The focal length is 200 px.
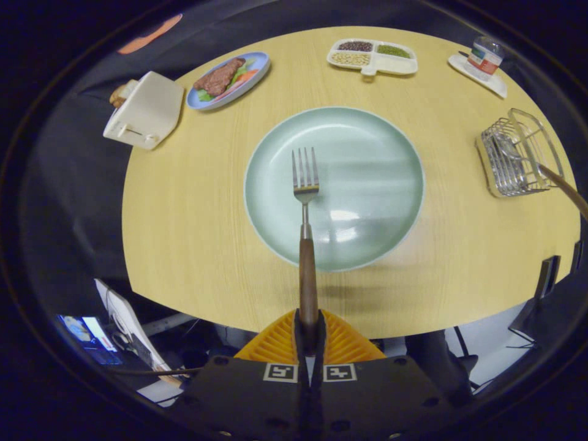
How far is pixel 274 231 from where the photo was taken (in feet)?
0.76

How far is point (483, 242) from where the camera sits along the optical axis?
15.7 centimetres

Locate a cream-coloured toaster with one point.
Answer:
(145, 111)

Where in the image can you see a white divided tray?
(373, 58)

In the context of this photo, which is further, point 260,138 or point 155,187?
point 155,187

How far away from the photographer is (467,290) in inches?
6.30

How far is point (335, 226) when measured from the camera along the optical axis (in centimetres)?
21.8

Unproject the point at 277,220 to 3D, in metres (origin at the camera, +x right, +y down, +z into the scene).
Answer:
(-0.020, 0.000, 0.236)

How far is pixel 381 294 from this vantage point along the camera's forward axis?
20.2cm

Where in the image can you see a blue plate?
(229,79)

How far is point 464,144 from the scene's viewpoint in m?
0.17

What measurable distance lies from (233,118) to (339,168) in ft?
0.73

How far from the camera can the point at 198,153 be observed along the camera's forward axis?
12.24 inches

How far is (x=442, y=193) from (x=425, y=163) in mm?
47

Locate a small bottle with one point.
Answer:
[484, 56]

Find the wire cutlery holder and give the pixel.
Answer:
[511,162]

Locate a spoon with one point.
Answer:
[557,180]

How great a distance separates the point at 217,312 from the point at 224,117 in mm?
392

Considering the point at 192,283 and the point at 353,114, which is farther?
the point at 192,283

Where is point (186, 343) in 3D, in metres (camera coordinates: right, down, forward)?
(-0.688, 0.836, 0.814)

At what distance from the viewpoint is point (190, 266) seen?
1.000 feet

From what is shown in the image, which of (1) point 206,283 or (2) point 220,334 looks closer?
(1) point 206,283

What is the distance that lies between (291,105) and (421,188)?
23.0 centimetres
